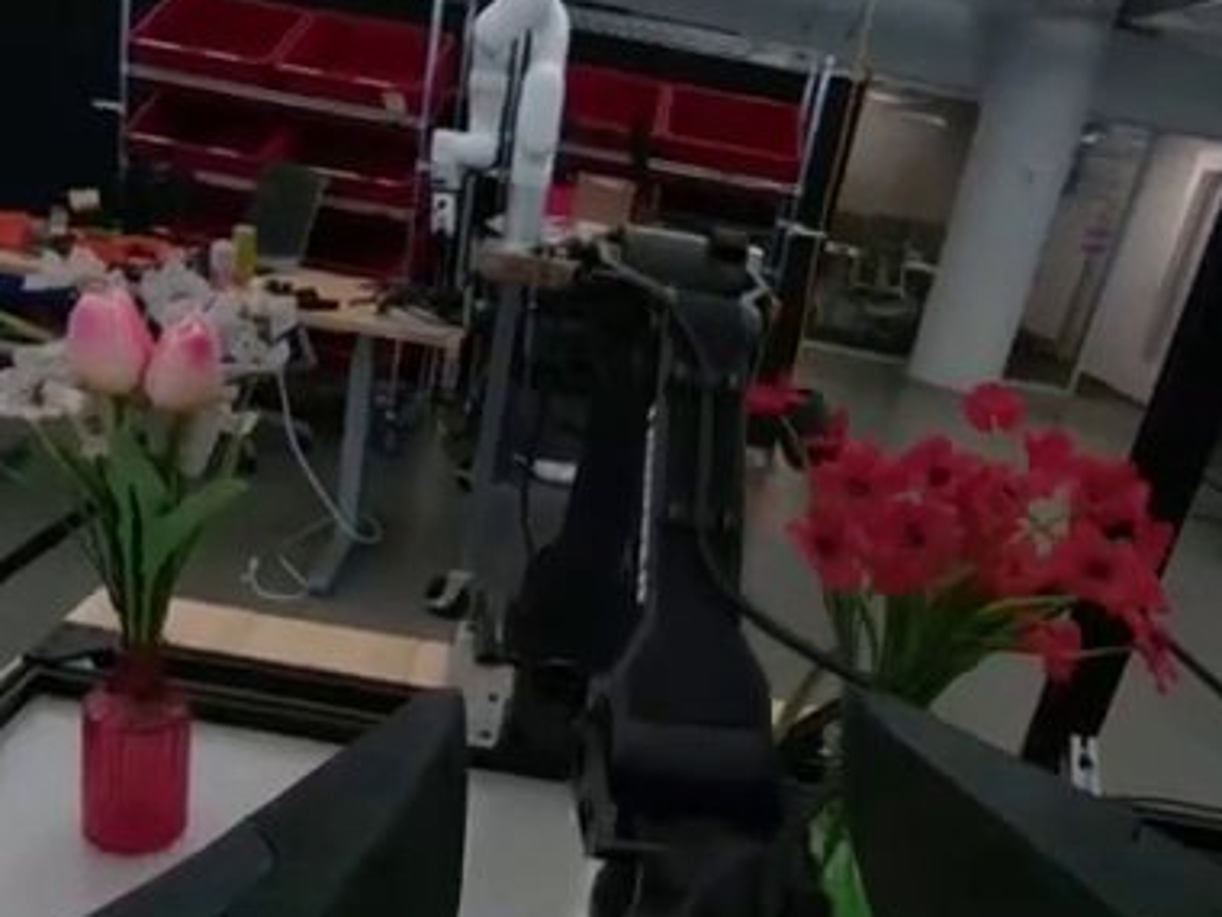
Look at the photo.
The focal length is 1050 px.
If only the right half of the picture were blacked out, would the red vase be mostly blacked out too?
no
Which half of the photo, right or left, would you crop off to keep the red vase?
right
